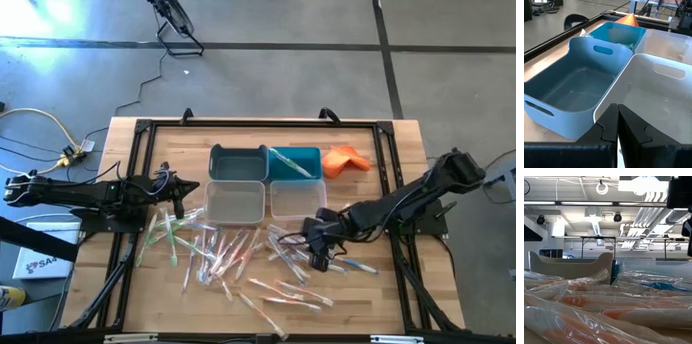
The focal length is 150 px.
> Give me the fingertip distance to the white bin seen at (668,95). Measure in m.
About 0.234 meters
